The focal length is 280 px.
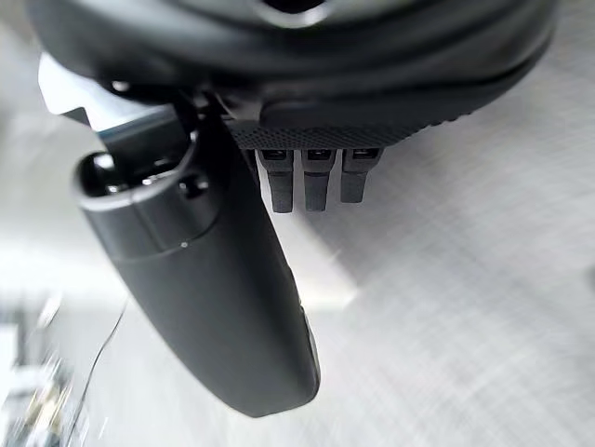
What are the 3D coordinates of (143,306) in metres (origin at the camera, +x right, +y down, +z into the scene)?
(-0.034, 0.018, 0.061)

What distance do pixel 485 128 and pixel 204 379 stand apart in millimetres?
680

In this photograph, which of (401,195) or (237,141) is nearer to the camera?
(237,141)

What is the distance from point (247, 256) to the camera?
0.060 m

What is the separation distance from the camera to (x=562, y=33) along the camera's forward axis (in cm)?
52.0

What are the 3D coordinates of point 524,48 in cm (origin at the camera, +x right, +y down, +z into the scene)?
(3.6, -2.9, 4.4)

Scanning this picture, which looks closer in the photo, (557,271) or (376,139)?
(376,139)

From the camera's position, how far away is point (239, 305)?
0.062 meters

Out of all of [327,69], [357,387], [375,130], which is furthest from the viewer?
[357,387]

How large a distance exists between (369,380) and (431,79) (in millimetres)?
656

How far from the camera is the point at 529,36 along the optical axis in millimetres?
42

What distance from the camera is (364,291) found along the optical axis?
2.081ft

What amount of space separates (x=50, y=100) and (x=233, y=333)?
58 mm

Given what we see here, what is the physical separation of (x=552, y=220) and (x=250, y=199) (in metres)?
0.608

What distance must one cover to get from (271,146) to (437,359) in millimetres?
585

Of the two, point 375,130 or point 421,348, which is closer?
point 375,130

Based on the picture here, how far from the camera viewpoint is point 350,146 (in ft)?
0.282

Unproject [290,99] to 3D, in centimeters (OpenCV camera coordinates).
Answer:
(-0.2, -2.3, 5.2)

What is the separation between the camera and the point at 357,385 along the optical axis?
1.966 feet

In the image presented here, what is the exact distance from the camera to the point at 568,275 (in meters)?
0.450

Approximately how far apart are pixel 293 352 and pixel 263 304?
0.021m

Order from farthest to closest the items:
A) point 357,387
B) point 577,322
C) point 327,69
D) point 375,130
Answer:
point 357,387
point 577,322
point 375,130
point 327,69

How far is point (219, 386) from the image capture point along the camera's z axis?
2.91 inches
